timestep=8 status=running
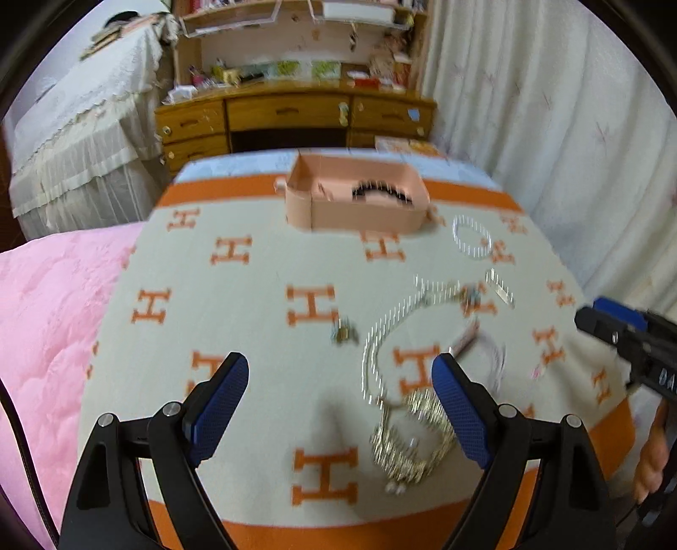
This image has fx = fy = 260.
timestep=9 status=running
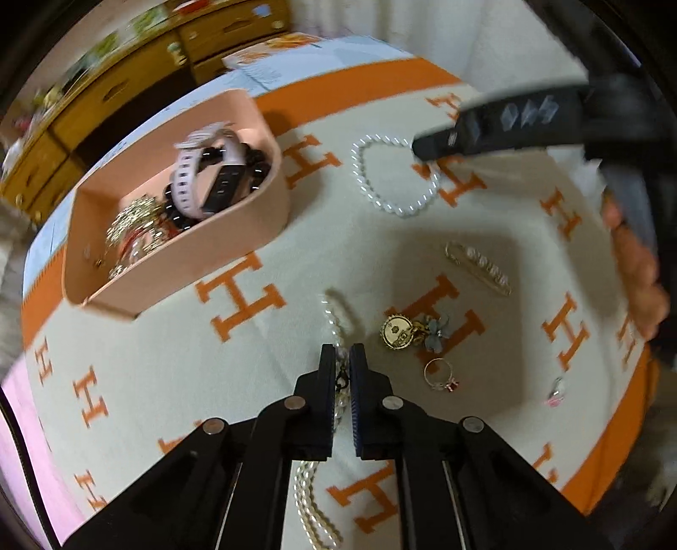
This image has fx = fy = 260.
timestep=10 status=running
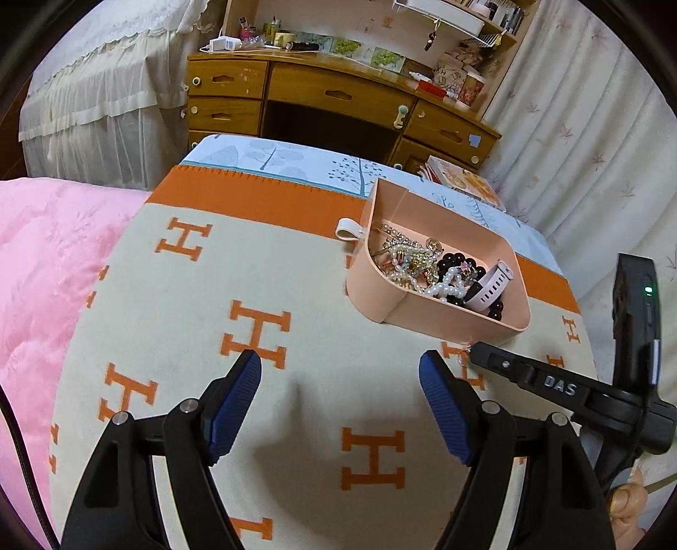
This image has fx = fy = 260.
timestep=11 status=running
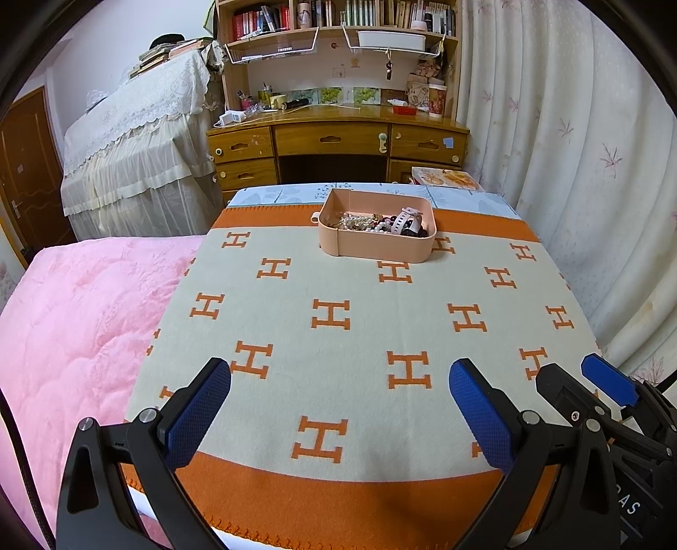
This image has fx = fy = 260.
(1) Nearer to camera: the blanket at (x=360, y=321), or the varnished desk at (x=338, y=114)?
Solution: The blanket
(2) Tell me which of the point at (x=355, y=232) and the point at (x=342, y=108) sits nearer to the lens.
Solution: The point at (x=355, y=232)
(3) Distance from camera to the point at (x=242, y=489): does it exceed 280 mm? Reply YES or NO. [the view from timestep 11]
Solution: NO
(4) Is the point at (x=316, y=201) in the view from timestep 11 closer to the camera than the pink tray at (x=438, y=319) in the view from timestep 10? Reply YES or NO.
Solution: NO
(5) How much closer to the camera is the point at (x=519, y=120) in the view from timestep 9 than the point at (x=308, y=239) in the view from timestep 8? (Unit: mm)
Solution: 238 mm
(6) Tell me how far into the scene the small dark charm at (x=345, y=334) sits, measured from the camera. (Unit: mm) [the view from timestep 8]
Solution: 220 mm
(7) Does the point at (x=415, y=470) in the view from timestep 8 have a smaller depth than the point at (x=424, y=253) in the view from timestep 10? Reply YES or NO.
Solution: YES
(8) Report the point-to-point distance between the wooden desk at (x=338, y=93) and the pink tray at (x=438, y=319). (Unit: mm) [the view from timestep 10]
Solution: 834 mm
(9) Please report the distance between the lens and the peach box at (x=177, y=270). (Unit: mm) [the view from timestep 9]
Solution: 132 mm
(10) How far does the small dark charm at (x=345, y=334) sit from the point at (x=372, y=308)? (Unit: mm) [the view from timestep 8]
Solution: 40 mm
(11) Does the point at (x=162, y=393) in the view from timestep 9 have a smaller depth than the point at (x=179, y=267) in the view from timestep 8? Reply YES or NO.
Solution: YES
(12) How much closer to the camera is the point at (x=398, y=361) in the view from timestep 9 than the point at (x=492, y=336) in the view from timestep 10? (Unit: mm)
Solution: 58 mm
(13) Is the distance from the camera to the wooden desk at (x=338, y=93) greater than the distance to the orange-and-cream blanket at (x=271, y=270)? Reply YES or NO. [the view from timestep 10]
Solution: YES
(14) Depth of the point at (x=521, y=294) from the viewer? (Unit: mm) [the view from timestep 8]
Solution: 265 mm
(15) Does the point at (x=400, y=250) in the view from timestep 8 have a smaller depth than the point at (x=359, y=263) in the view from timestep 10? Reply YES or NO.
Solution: NO
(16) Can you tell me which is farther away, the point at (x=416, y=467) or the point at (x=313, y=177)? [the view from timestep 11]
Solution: The point at (x=313, y=177)
